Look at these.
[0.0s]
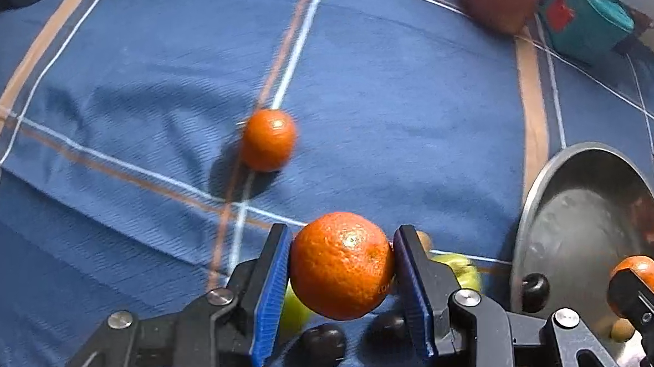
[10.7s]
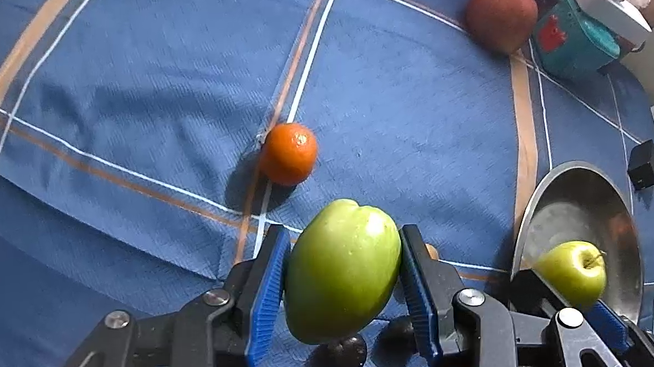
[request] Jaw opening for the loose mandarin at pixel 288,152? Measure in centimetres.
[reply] 3.1
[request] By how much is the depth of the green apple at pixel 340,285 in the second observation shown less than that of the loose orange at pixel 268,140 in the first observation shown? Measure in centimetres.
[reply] 8.4
